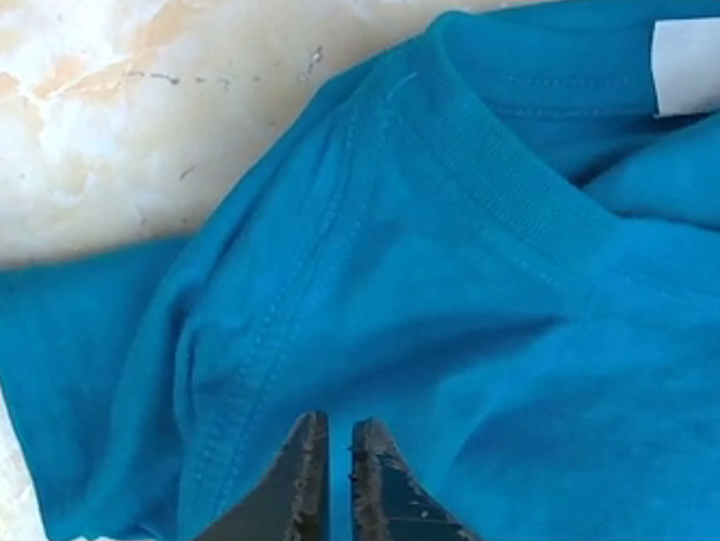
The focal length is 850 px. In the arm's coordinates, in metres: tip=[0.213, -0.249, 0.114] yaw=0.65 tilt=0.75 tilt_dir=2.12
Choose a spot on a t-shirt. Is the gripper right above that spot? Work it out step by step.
T-shirt: at (669, 325)
Spot straight below the gripper: (325, 385)
Error right in the image ≈ 0.090 m
Error up in the image ≈ 0.012 m
Image right, in the arm's axes = (cos(yaw), sin(yaw)) = (cos(0.65), sin(0.65)) = (0.796, 0.605)
Image up, in the arm's axes = (-sin(yaw), cos(yaw)) = (-0.605, 0.796)
Move = error right * image right + error up * image up = 0.090 * (0.796, 0.605) + 0.012 * (-0.605, 0.796) = (0.064, 0.064) m
New position = tip + move = (0.213, -0.249) + (0.064, 0.064) = (0.277, -0.185) m
Length of the move = sqrt(0.064^2 + 0.064^2) = 0.091 m
Lined up (within 0.02 m)? 0.091 >= 0.02, so no
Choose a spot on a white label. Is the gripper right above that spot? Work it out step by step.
White label: at (699, 50)
Spot straight below the gripper: (325, 385)
Error right in the image ≈ 0.098 m
Error up in the image ≈ 0.083 m
Image right, in the arm's axes = (cos(yaw), sin(yaw)) = (cos(0.65), sin(0.65)) = (0.796, 0.605)
Image up, in the arm's axes = (-sin(yaw), cos(yaw)) = (-0.605, 0.796)
Move = error right * image right + error up * image up = 0.098 * (0.796, 0.605) + 0.083 * (-0.605, 0.796) = (0.028, 0.125) m
New position = tip + move = (0.213, -0.249) + (0.028, 0.125) = (0.241, -0.124) m
Length of the move = sqrt(0.028^2 + 0.125^2) = 0.128 m
Lined up (within 0.02 m)? 0.128 >= 0.02, so no
